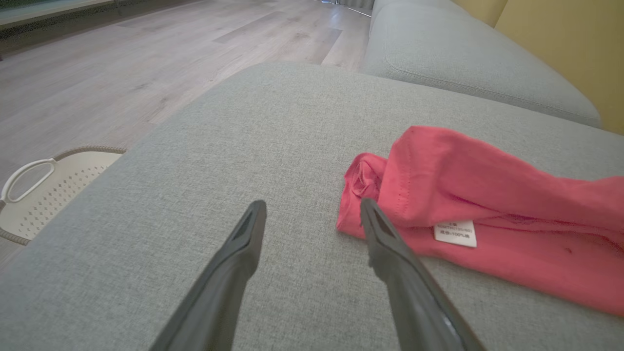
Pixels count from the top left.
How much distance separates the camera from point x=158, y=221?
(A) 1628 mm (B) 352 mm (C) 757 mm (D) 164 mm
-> (D)
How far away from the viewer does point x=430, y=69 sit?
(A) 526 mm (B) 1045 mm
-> (A)
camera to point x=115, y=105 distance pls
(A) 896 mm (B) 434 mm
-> (A)
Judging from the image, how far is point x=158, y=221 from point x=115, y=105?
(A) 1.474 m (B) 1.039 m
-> (B)
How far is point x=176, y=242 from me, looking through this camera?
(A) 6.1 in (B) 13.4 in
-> (A)
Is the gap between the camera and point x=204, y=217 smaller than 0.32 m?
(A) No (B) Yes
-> (B)
